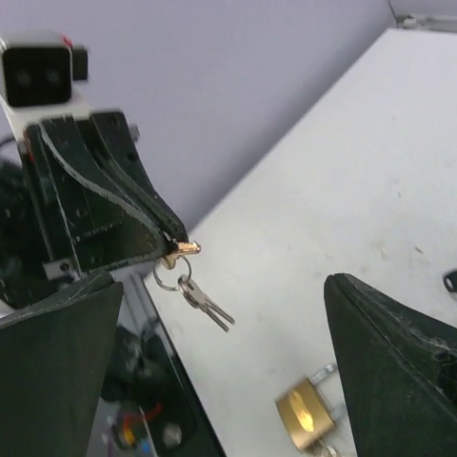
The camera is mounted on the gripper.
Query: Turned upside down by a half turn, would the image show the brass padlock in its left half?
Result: Yes
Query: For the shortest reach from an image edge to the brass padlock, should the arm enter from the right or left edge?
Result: Right
